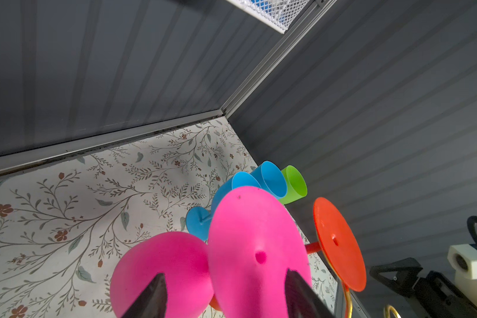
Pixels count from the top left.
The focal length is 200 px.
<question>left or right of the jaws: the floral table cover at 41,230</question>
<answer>left</answer>
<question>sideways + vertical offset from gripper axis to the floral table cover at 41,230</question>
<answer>26.4 cm to the left and 11.2 cm down</answer>
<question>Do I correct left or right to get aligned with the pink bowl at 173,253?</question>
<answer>left</answer>
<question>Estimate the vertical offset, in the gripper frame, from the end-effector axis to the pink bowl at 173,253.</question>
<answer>3.6 cm down</answer>
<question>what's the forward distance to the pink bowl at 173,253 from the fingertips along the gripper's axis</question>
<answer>5.0 cm</answer>
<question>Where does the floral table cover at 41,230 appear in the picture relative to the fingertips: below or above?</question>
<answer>above</answer>
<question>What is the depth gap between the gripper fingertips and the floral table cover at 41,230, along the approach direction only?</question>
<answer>15.9 cm</answer>
